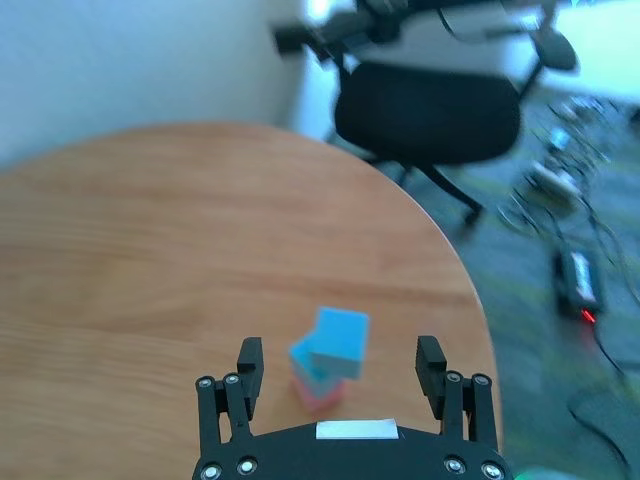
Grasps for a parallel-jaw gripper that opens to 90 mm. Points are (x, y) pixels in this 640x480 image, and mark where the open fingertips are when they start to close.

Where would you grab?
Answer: [[278, 353], [380, 357]]

